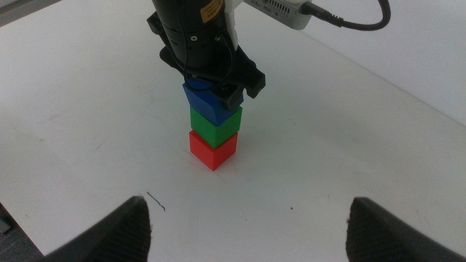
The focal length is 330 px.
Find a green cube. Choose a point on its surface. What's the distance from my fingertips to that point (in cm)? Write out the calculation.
Where the fingertips would meet: pixel (251, 218), depth ≈ 11.9 cm
Green cube: pixel (214, 134), depth ≈ 42.5 cm
Forward = object depth - fingertip depth = 42.5 - 11.9 = 30.6 cm
Right of the fingertips ≈ -3.1 cm
Down from the fingertips ≈ -2.6 cm
Distance = √(forward² + right² + down²) = √(30.6² + (-3.1)² + (-2.6)²) = 30.9 cm
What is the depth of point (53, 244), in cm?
41.8
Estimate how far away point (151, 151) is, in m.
0.504
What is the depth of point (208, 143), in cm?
45.7
